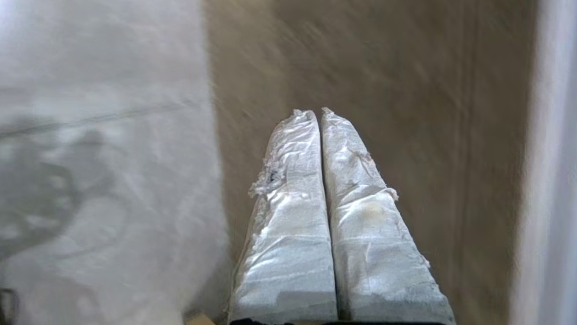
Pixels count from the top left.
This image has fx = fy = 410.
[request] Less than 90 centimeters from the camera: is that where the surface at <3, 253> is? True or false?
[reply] true
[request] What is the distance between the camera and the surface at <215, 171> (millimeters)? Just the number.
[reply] 848
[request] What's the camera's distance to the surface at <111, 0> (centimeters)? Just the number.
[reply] 67.1
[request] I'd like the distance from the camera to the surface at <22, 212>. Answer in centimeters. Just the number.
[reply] 65.5
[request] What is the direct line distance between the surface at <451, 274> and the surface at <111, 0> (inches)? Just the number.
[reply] 25.5
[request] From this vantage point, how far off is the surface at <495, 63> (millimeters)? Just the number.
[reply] 355
